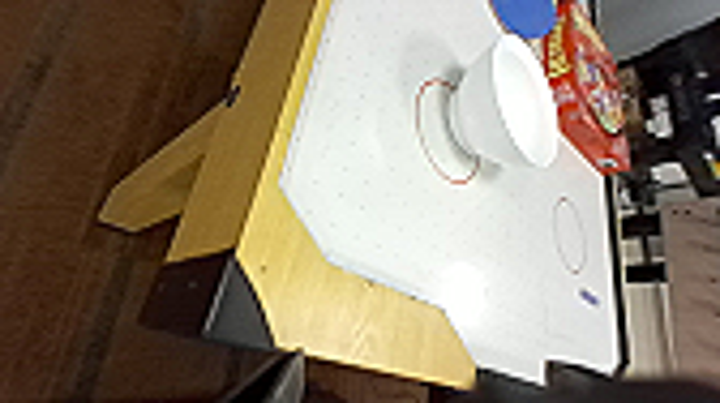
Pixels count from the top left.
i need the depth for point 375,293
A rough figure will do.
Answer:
12 in
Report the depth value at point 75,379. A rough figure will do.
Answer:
31 in
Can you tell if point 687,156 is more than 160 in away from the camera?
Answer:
nope
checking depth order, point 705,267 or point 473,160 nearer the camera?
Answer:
point 473,160
